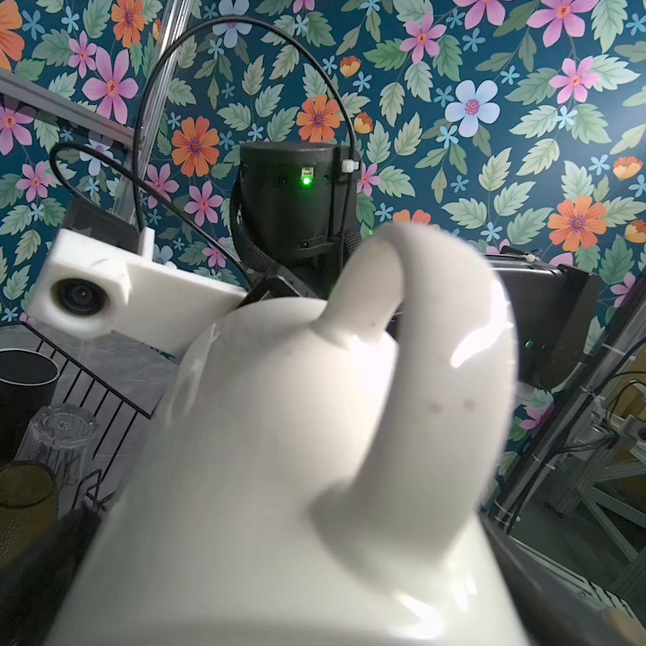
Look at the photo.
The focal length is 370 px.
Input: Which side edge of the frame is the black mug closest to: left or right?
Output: Left.
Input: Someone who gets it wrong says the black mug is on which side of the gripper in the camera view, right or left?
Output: Right.
